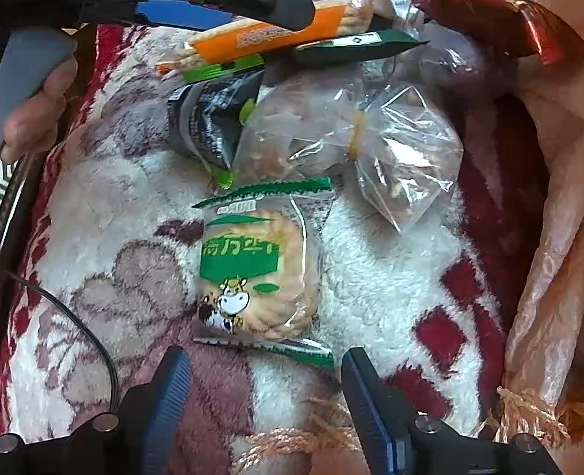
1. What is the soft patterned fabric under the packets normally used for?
Covering a bed or floor for warmth and comfort
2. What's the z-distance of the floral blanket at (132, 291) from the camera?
around 17.5 centimeters
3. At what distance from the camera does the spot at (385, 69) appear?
around 13.3 centimeters
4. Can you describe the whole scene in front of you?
I see several packaged items lying on a fuzzy, patterned red and pale fabric. A clear packet with green edges and a cartoon cow sits in the middle, with a tied clear plastic bag and other colorful wrappers behind it. Dark gripper fingers reach in from the bottom, a hand is at the left edge, and crinkled peach-colored material runs down the right side.
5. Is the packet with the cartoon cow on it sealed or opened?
Sealed
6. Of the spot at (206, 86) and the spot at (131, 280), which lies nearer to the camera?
the spot at (206, 86)
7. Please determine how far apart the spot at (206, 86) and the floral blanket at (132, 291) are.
around 11.3 centimeters
